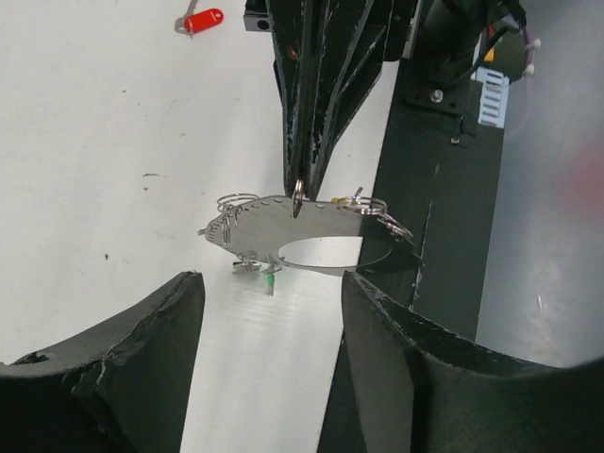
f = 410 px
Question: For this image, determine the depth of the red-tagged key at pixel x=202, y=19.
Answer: Its depth is about 0.466 m.

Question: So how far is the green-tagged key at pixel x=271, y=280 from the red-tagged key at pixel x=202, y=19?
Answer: It's about 0.311 m.

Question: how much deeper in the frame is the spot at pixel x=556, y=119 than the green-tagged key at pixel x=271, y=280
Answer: 0.068 m.

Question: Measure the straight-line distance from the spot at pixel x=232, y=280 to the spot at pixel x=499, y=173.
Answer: Best guess: 0.307 m.

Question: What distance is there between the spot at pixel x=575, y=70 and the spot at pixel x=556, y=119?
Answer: approx 0.071 m

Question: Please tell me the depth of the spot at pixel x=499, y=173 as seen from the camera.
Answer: 0.455 m, roughly.

